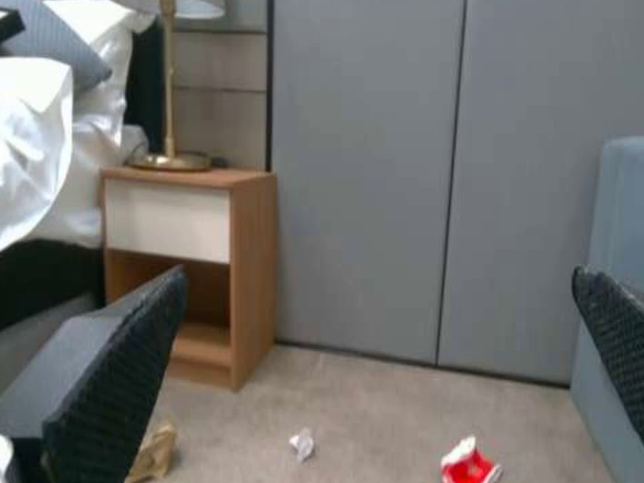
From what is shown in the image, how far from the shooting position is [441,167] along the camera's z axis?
126.7 centimetres

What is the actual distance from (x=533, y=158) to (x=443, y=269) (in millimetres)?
341

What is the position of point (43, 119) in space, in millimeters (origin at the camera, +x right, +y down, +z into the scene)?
(-552, -180, 909)

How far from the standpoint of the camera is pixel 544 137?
46.34 inches

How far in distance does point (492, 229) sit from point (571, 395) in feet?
1.443

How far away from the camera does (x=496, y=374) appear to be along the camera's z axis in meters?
1.328

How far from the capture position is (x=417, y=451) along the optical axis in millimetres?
972

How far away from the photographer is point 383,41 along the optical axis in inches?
49.24

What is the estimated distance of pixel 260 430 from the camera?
1.017 m

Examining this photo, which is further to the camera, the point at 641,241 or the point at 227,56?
the point at 227,56

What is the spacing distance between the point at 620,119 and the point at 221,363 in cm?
116.3

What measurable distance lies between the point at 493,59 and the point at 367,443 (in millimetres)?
821

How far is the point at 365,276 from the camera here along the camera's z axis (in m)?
1.390

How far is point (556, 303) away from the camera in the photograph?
4.074 ft

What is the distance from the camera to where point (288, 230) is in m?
1.434

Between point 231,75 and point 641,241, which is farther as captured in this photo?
point 231,75

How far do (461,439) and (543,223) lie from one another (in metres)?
0.524

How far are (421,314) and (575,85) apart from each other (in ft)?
2.084

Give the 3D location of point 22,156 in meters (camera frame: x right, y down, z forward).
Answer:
(-0.577, -0.121, 0.880)

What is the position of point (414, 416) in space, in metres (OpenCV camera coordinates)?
(0.237, 0.337, 1.102)
